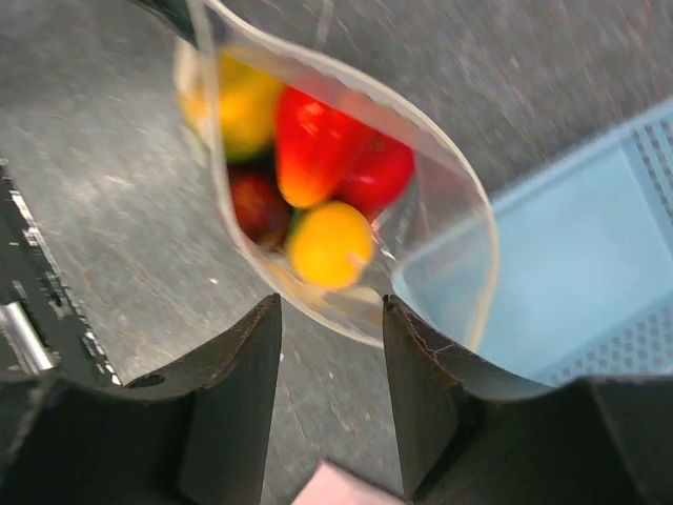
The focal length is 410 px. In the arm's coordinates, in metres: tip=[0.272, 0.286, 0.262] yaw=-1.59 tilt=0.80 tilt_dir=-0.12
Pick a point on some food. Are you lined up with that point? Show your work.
Food: at (330, 244)
Going straight down, the gripper lands at: (315, 263)
Offset right in the picture ≈ 0.011 m
Offset up in the picture ≈ 0.011 m
Picture right, in the arm's axes = (cos(yaw), sin(yaw)) = (cos(-1.59), sin(-1.59)) = (-0.019, -1.000)
Picture up, in the arm's axes = (-sin(yaw), cos(yaw)) = (1.000, -0.019)
Move = offset right × picture right + offset up × picture up = 0.011 × (-0.019, -1.000) + 0.011 × (1.000, -0.019) = (0.011, -0.011) m
Target = tip + move = (0.272, 0.286) + (0.011, -0.011) = (0.283, 0.275) m
Length of the move = √(0.011² + (-0.011)²) = 0.016 m
Lined up (within 0.02 m)? 0.016 < 0.02, so yes
